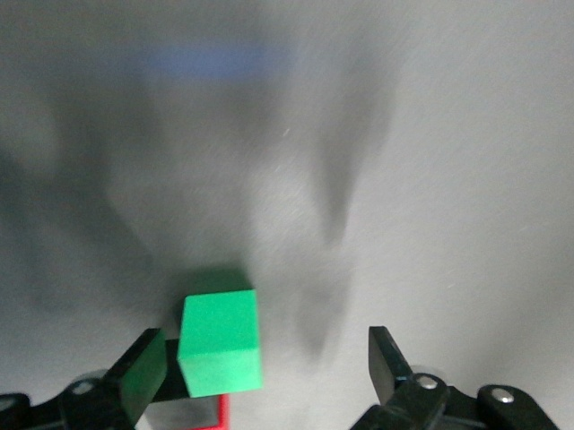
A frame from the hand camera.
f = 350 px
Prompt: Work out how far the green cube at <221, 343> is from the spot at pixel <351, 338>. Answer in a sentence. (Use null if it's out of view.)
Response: Measured point to point, the green cube at <221, 343> and the spot at pixel <351, 338> are 9.7 centimetres apart.

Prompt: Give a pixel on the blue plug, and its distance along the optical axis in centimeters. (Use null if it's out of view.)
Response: null

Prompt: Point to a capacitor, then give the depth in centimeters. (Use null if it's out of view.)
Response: null

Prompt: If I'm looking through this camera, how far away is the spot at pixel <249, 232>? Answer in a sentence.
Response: Seen from the camera, the spot at pixel <249, 232> lies at a depth of 15.3 centimetres.

